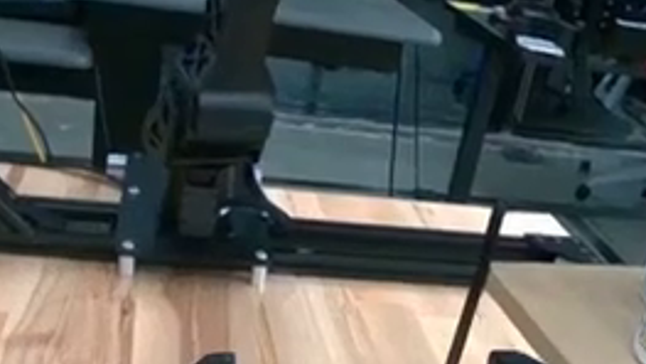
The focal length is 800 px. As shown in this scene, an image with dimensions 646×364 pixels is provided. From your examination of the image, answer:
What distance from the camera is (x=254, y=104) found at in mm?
590

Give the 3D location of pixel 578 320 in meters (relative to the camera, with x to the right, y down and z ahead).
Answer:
(0.118, 0.064, 0.366)

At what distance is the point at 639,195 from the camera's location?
349.9 centimetres

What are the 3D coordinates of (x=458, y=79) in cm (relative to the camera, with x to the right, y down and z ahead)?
(59.8, -44.4, 360.2)

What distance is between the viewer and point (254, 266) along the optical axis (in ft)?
2.104

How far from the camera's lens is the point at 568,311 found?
0.375 meters

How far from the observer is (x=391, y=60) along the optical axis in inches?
40.58

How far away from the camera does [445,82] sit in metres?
3.639

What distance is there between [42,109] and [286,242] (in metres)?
0.453

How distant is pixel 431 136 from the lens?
368.9cm

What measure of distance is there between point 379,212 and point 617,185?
9.768ft

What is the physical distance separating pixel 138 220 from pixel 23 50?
40.7cm

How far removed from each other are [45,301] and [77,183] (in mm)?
206

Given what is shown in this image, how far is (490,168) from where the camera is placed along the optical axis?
11.154ft

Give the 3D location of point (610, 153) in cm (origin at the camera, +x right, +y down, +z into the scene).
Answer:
(129.5, -12.0, 364.5)

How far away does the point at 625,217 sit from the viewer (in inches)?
130.03
